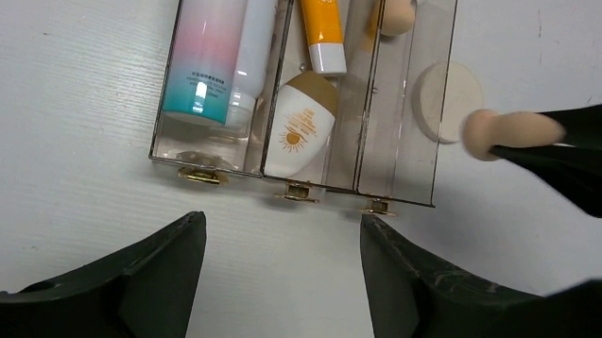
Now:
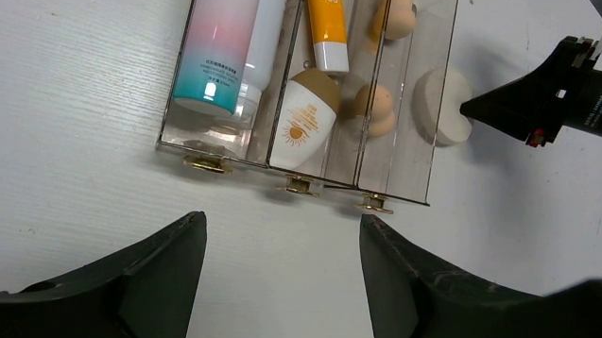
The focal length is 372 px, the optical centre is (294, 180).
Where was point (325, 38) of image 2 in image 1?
[320, 39]
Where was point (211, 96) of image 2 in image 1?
[200, 108]
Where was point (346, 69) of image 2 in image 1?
[343, 70]
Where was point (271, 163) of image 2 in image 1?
[266, 172]
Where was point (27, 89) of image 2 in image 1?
[24, 109]
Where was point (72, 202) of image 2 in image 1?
[72, 218]
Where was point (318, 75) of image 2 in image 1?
[315, 77]
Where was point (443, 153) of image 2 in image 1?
[449, 151]
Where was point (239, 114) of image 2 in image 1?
[233, 123]
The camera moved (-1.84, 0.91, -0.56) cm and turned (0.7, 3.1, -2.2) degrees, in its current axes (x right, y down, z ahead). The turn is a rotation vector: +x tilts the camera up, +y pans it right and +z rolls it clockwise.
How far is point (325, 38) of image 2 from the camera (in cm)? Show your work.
Match in image 1: (320, 39)
Lens distortion: small
With the camera's turn undone = (320, 39) rotated by (-0.7, -3.1, 2.2) degrees = (305, 45)
Parallax in x = 305 − 325 = -20 px
Pixels from centre = 305 − 294 = 11 px
Depth = (focal length × move right − pixels from centre × move ahead) ÷ parallax = (372 × (-1.84) − 11 × (-0.56)) ÷ (-20) = (-684.48 − (-6.16)) ÷ (-20) = -678.32 ÷ (-20) = 33.9 cm
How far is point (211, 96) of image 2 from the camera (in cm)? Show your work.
Match in image 1: (200, 108)
Lens distortion: small
With the camera's turn undone = (200, 108) rotated by (-0.7, -3.1, 2.2) degrees = (181, 108)
Parallax in x = 181 − 211 = -30 px
Pixels from centre = 181 − 294 = -113 px
Depth = (focal length × move right − pixels from centre × move ahead) ÷ parallax = (372 × (-1.84) − (-113) × (-0.56)) ÷ (-30) = (-684.48 − 63.28) ÷ (-30) = -747.76 ÷ (-30) = 24.9 cm
